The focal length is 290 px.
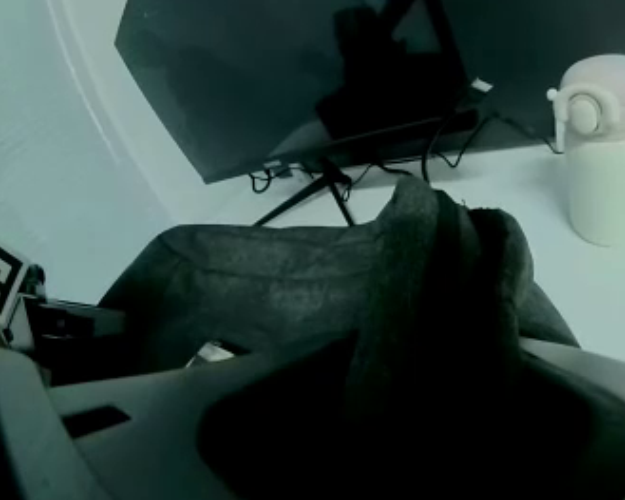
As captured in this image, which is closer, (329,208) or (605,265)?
(605,265)

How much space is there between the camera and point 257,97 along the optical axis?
338 mm

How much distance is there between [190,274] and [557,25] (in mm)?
476

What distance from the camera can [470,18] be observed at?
0.724 ft

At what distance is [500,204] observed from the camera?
253mm

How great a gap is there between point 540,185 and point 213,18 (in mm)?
422

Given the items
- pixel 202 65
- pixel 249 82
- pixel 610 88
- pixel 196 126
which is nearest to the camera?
pixel 610 88

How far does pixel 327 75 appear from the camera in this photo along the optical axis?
0.248 metres

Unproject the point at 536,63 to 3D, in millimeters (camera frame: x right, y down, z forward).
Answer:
(234, -206, 206)

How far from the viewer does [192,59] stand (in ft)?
1.198

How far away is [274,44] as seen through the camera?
0.259 m

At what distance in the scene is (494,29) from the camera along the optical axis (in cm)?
21.2

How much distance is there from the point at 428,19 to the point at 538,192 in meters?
0.206

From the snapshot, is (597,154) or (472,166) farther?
(472,166)

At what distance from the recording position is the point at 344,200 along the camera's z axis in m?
0.454

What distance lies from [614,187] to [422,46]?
0.177 meters

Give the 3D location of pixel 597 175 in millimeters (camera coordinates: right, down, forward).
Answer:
(178, -42, 118)

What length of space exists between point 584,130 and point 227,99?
0.417 m

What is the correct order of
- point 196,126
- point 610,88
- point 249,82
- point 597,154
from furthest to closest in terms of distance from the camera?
point 196,126 → point 249,82 → point 597,154 → point 610,88

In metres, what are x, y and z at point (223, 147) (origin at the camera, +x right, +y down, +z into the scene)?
(-0.158, -0.167, 0.491)

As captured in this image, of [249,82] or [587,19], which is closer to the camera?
[587,19]

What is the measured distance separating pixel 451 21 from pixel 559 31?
0.416 feet

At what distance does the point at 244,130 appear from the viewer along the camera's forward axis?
411 millimetres
